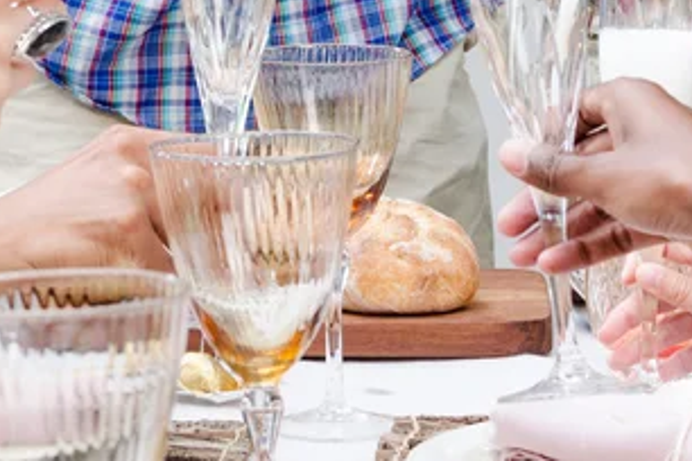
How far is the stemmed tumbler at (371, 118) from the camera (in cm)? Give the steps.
Endpoints: (331, 44), (331, 439)
Actual span ≈ 18.1 cm
Span in pixels = 439 − 44 = 395 px
Focal length ≈ 3430 px
Distance from the camera = focal length × actual span / span in pixels = 3430 × 18.1 / 395 = 157.2 cm
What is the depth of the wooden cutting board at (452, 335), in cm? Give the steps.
Endpoints: (343, 317), (549, 312)
Actual span ≈ 10.4 cm
Span in pixels = √((549 − 343)² + (317 − 312)²) = 206 px
Distance from the camera = focal length × actual span / span in pixels = 3430 × 10.4 / 206 = 173.2 cm
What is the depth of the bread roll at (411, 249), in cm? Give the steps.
Endpoints: (347, 256), (478, 256)
Actual span ≈ 6.7 cm
Span in pixels = 478 − 347 = 131 px
Distance from the camera = focal length × actual span / span in pixels = 3430 × 6.7 / 131 = 175.4 cm
